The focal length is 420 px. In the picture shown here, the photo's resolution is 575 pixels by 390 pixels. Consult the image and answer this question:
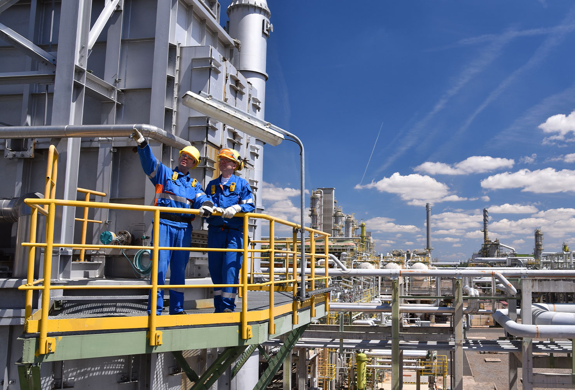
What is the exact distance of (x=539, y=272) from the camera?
9.16 m

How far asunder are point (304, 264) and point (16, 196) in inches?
206

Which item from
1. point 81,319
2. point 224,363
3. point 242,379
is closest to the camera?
point 81,319

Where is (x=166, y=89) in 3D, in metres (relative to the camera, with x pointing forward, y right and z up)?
(7.30, -2.10, 1.83)

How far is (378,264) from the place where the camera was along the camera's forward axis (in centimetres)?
3772

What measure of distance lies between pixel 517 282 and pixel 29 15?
451 inches

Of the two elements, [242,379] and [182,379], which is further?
[242,379]

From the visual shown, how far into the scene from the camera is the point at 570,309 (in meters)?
8.98

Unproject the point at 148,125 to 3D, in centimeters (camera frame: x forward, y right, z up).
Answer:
(588, -194, 97)

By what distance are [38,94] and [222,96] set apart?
10.4 ft

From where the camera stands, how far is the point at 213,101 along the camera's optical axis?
4.75 meters

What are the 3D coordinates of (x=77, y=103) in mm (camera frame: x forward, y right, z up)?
(6051, -3014, 1317)

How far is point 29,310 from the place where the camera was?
350cm

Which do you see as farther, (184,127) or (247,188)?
(184,127)

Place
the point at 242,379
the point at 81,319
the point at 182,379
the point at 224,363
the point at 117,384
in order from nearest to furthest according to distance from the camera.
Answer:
the point at 81,319
the point at 224,363
the point at 117,384
the point at 182,379
the point at 242,379

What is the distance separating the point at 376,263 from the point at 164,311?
34585 mm

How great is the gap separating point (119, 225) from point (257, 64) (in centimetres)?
524

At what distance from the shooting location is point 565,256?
26.1 m

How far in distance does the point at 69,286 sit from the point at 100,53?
572 centimetres

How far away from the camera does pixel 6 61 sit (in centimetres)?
771

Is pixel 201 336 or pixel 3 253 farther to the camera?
pixel 3 253

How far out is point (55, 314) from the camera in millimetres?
4723

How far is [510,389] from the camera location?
880 cm
